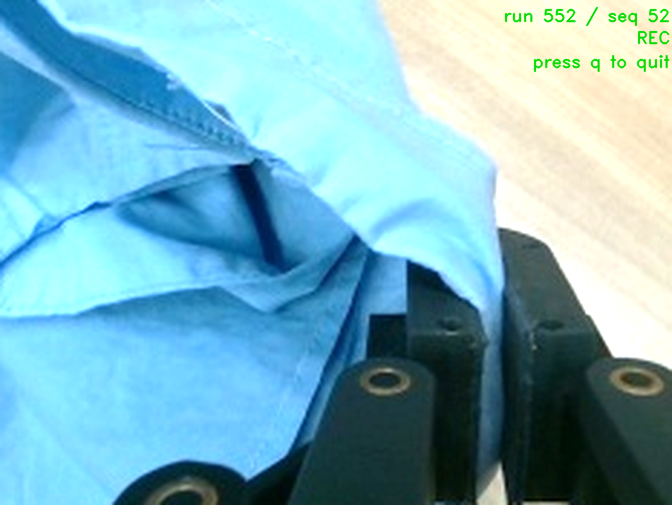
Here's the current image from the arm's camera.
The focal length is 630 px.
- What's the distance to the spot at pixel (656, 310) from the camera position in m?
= 0.158
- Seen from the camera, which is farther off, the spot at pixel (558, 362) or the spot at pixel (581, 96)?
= spot at pixel (581, 96)
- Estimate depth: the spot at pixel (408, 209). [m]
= 0.091
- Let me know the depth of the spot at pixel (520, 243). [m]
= 0.104
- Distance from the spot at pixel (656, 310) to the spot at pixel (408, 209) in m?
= 0.103
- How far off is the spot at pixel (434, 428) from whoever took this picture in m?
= 0.067
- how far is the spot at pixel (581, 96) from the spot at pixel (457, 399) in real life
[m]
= 0.134
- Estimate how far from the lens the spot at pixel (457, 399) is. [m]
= 0.078
